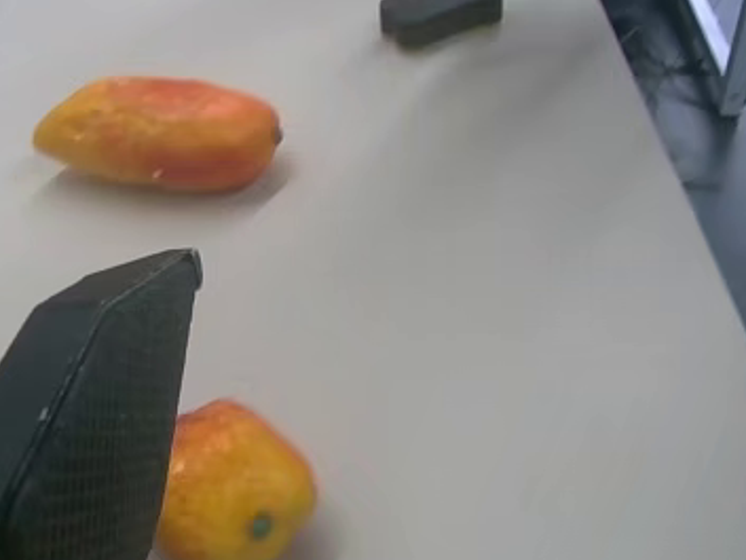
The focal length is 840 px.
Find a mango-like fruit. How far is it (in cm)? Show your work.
Position in the image: (157, 132)
Opposite edges: (47, 116), (275, 147)
Size in the image = √((275 - 47)² + (147 - 116)²) = 230 px
True size ≈ 10.2 cm
Depth = focal length · true size / size in the image = 840 · 10.2 / 230 = 37.3 cm
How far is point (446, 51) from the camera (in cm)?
47.7
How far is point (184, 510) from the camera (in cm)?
22.6
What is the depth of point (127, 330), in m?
0.077
